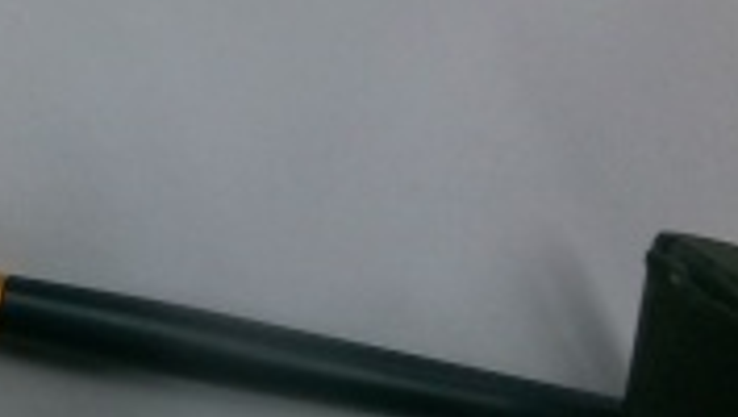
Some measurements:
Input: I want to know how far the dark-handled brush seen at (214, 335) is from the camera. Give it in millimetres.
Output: 103 mm.
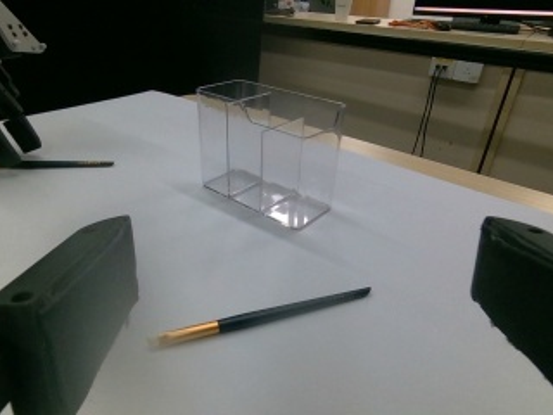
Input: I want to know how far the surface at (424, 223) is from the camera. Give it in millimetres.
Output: 347 mm.
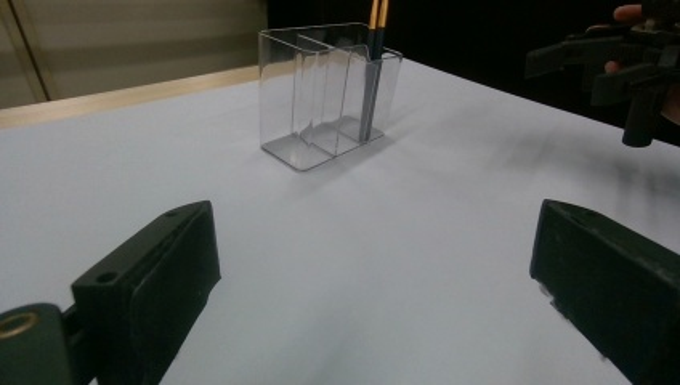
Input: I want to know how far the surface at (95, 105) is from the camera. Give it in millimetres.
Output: 387 mm.
